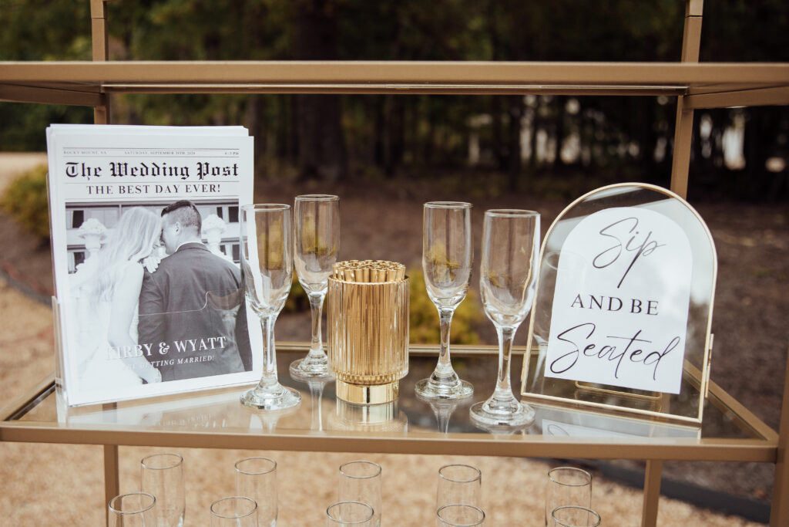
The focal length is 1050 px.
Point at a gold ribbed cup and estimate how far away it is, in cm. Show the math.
Location: (367, 329)
Edges: (367, 260), (367, 403)
Span in pixels = 403 − 260 = 143 px
Physical span ≈ 14.4 cm
Depth = focal length × physical span ÷ span in pixels = 1050 × 14.4 ÷ 143 = 105.7 cm
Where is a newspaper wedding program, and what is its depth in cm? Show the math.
Location: (151, 260)
Edges: (143, 127), (156, 395)
Span in pixels = √((156 − 143)² + (395 − 127)²) = 268 px
Physical span ≈ 26.9 cm
Depth = focal length × physical span ÷ span in pixels = 1050 × 26.9 ÷ 268 = 105.4 cm
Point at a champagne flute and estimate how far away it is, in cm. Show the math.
Location: (506, 302)
Edges: (500, 426), (512, 209)
Span in pixels = √((512 − 500)² + (426 − 209)²) = 217 px
Physical span ≈ 20.6 cm
Depth = focal length × physical span ÷ span in pixels = 1050 × 20.6 ÷ 217 = 99.7 cm
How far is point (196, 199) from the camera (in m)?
1.066
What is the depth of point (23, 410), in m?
1.008
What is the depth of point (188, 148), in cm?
105.6
